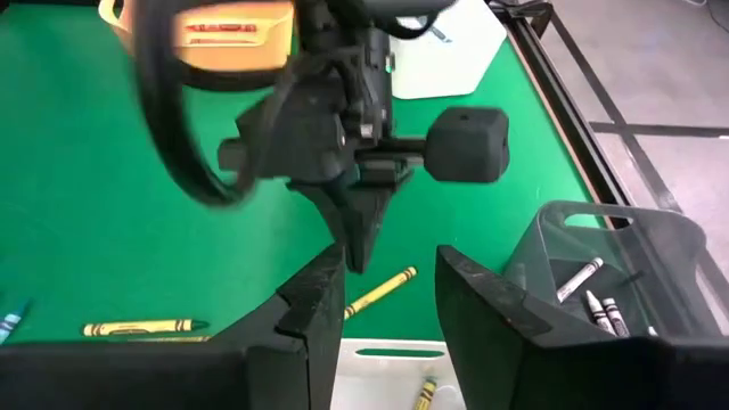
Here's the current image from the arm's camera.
Euclidean distance to the white tray at pixel <378, 383> from fingertips = 0.203 m
fingertip distance (the yellow crayon at pixel <183, 325>) = 0.240 m
